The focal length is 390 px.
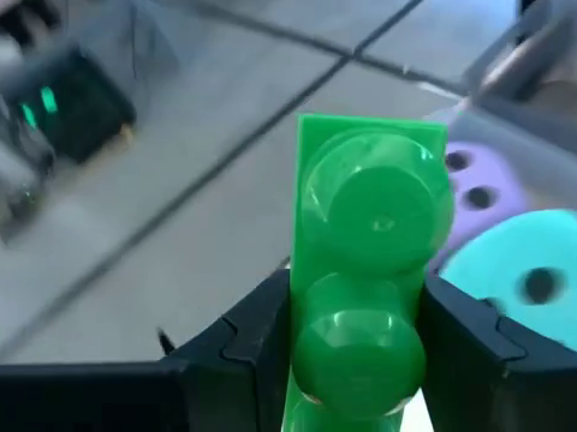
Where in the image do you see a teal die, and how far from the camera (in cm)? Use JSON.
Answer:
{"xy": [554, 288], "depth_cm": 15.3}

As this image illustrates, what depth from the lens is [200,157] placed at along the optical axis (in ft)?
6.687

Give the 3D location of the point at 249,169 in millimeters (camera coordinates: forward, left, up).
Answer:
(1825, 177, 214)

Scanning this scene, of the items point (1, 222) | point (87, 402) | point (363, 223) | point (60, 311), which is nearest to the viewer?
point (87, 402)

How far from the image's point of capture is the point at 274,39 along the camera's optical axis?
2.503m

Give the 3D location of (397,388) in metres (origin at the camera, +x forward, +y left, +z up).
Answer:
(0.076, -0.022, -0.034)

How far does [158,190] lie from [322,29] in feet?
4.483

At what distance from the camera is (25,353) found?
167.9cm

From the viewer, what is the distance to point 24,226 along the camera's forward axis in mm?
2291

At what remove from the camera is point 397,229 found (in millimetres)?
73

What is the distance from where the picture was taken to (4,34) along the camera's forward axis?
8.573 feet

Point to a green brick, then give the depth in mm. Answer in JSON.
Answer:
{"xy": [370, 228], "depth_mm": 73}

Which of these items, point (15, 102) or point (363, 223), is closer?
point (363, 223)

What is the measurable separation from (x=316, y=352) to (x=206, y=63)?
2.850 metres

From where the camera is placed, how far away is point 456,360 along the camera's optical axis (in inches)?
2.76

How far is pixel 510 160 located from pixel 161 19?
9.613 ft

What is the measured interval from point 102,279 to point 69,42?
132.1 centimetres

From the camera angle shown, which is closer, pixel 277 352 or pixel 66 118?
pixel 277 352

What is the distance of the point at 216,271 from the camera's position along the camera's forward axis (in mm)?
1538

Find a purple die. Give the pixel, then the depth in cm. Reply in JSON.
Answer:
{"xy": [485, 190], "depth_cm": 20.9}
